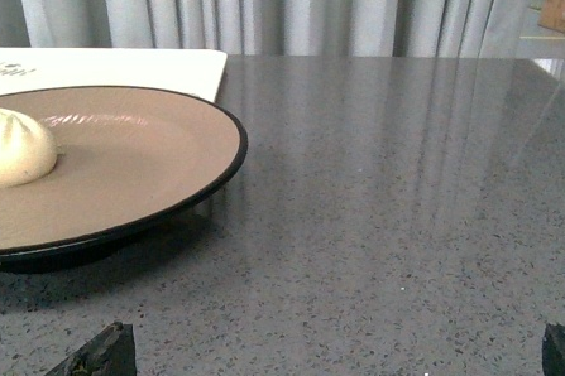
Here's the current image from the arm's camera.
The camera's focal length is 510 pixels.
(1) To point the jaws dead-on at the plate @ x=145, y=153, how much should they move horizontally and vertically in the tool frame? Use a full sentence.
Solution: To line the gripper up with the plate @ x=145, y=153 in its own frame, it should move 3.9 inches left and 2.1 inches down.
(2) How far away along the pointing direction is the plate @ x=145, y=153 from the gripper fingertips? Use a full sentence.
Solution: The forward offset of the plate @ x=145, y=153 from the gripper's fingertips along the gripper's axis is 9.1 inches.
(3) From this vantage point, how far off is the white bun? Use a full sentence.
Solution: From the lens, the white bun is about 10.9 inches away.
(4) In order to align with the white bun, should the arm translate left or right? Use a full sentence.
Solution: The white bun lies to the gripper's left.
